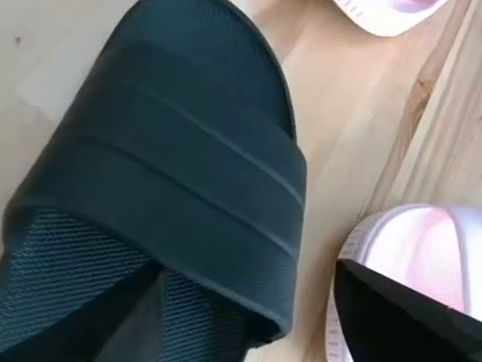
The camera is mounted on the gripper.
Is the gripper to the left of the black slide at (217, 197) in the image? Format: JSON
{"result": false}

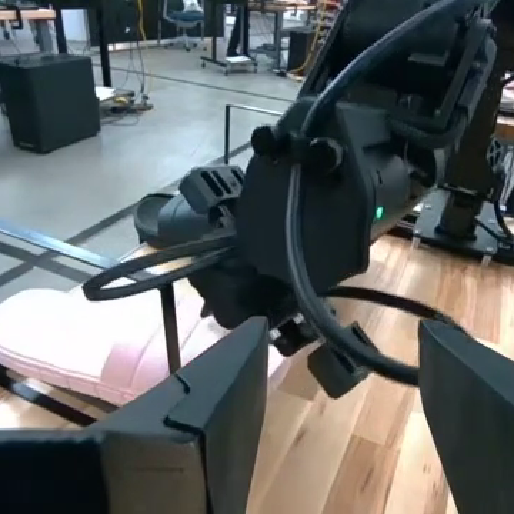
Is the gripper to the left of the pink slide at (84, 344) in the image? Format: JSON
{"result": false}

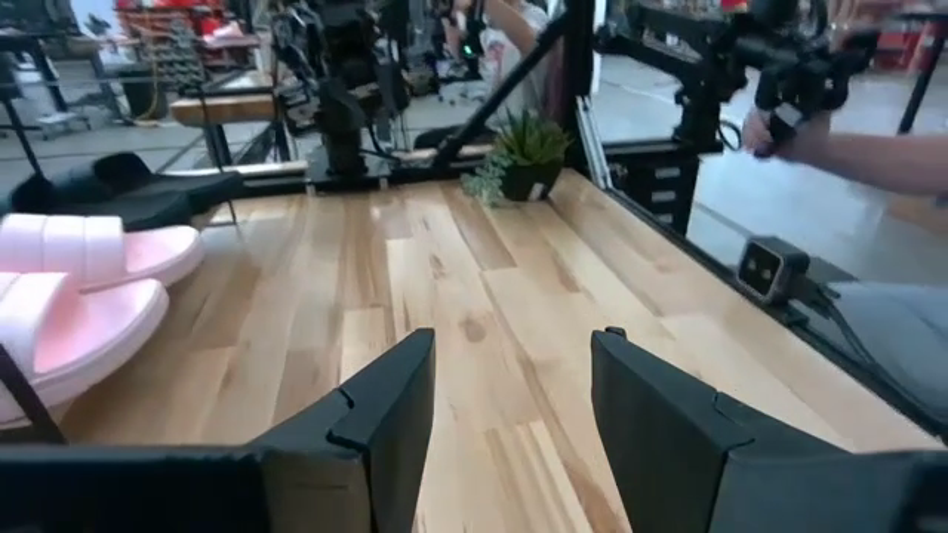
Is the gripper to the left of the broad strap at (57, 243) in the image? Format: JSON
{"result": false}

